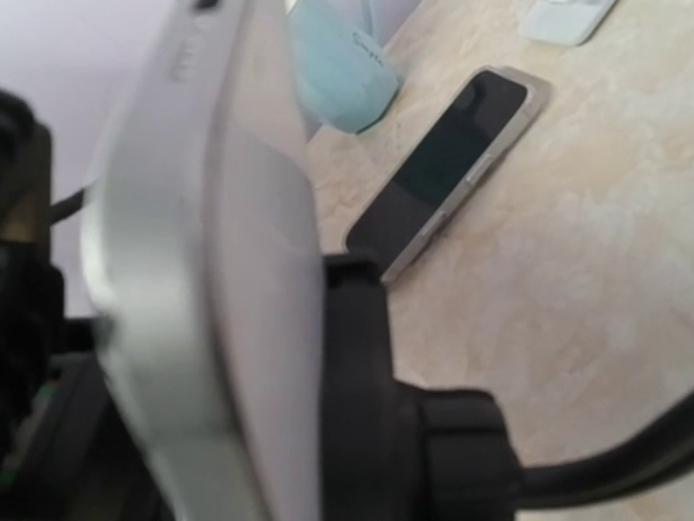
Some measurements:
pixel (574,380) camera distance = 27.9 centimeters
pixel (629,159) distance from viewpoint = 31.7 centimeters
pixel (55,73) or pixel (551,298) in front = pixel (551,298)
